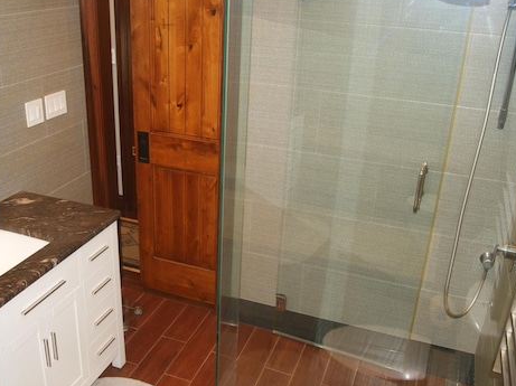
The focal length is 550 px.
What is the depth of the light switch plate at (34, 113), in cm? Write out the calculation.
Edges: (33, 100), (36, 125)
Actual size ≈ 13.3 cm
Apparent size = √((36 − 33)² + (125 − 100)²) = 25 px
Depth = focal length × actual size ÷ apparent size = 550 × 13.3 ÷ 25 = 292.6 cm
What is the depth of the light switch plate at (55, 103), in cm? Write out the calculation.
Edges: (54, 92), (54, 117)
Actual size ≈ 13.9 cm
Apparent size = 117 − 92 = 25 px
Depth = focal length × actual size ÷ apparent size = 550 × 13.9 ÷ 25 = 305.8 cm
